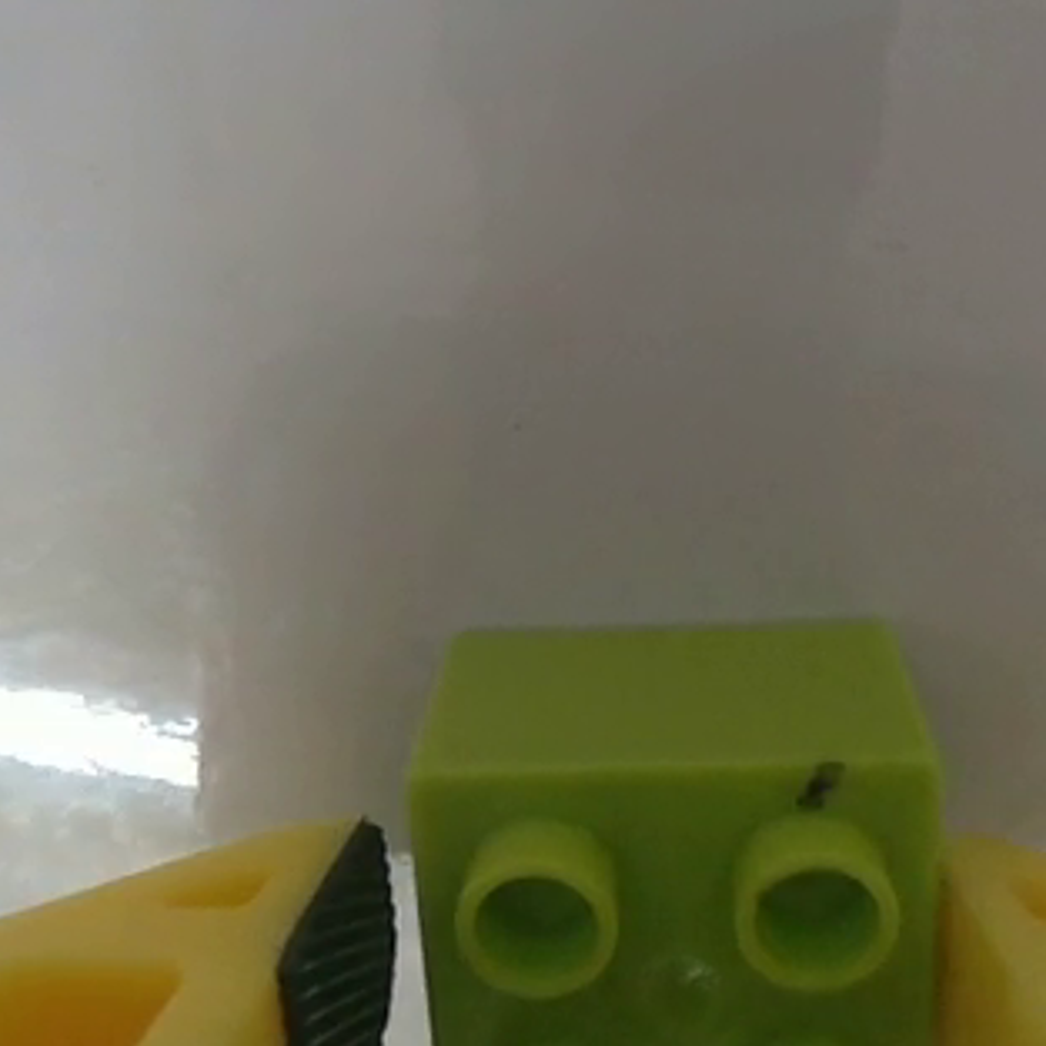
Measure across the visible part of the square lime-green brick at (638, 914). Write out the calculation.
True size: about 3.1 cm
Opposite edges: (424, 917), (935, 910)
Size in pixels = sqrt((935 - 424)^2 + (917 - 910)^2) = 511 px
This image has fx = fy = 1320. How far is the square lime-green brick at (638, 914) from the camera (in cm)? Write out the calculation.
Depth = focal length * true size / size in pixels = 1320 * 3.1 / 511 = 8.0 cm
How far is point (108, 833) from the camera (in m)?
0.100
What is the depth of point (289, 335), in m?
0.088
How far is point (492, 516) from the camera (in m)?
0.092
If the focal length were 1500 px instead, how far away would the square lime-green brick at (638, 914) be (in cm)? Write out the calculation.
Depth = focal length * true size / size in pixels = 1500 * 3.1 / 511 = 9.1 cm
